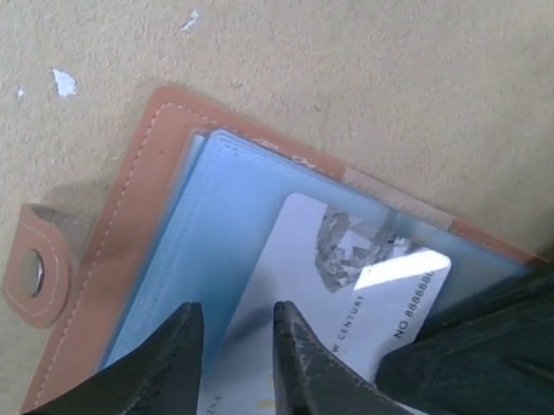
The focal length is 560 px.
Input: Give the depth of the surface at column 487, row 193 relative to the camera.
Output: about 0.184 metres
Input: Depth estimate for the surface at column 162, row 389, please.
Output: about 0.086 metres
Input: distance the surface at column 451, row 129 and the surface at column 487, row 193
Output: about 0.026 metres
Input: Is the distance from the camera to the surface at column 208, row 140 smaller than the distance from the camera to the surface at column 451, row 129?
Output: yes
